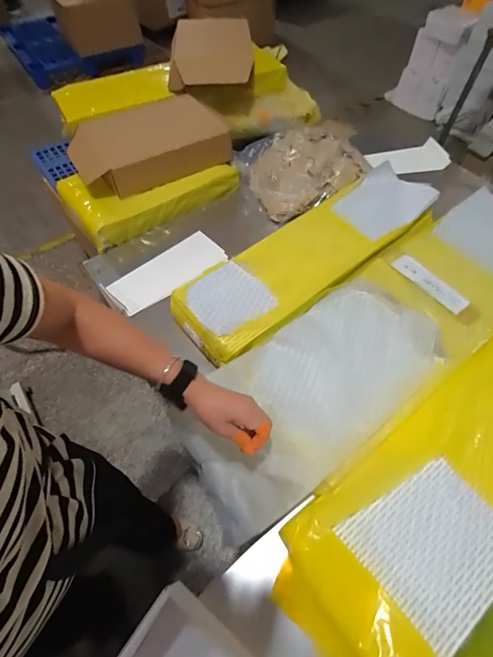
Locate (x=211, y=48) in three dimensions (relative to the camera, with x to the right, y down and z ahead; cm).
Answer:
(-12.8, -100.8, 122.6)

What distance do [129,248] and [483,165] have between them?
2200mm

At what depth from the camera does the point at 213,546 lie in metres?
1.18

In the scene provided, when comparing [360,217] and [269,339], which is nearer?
[269,339]

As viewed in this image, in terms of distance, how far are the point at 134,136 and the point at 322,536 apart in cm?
151.6

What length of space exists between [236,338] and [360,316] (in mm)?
275

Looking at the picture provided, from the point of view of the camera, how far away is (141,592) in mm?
1103

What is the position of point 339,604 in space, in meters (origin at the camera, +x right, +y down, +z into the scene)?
(0.129, 0.385, 0.474)

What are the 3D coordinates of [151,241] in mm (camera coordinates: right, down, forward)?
(-278, -255, 996)

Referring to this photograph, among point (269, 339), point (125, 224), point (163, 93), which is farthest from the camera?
point (163, 93)

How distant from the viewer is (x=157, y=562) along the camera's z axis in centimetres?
114.7

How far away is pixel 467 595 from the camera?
1.665 ft

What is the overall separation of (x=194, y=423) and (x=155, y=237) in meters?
0.60

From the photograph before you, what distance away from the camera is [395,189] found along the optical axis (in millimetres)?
955

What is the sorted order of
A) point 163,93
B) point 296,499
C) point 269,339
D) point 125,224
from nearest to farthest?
point 296,499, point 269,339, point 125,224, point 163,93

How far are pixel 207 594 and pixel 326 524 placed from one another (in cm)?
22.2

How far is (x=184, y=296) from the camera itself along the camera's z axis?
2.416 feet

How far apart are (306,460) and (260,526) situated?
13.9cm

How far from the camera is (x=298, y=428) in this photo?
1.927 ft

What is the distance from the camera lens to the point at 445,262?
815 millimetres

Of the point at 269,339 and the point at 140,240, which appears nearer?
the point at 269,339

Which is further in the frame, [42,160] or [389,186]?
[42,160]

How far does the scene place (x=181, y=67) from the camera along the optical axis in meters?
1.13
